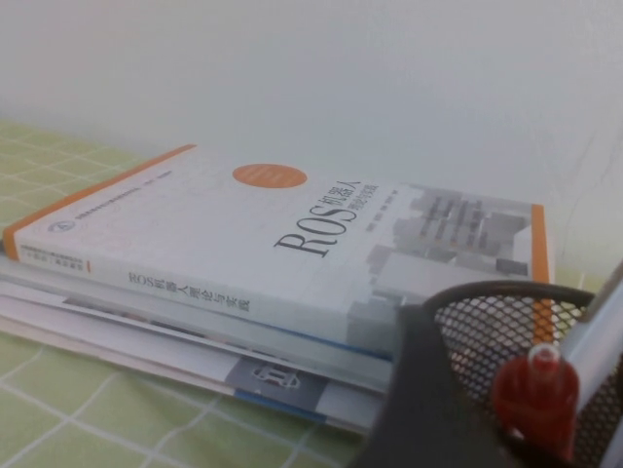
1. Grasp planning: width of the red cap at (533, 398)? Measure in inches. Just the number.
0.6
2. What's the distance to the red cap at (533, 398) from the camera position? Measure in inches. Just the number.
4.3
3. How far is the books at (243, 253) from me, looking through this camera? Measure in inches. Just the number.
11.5
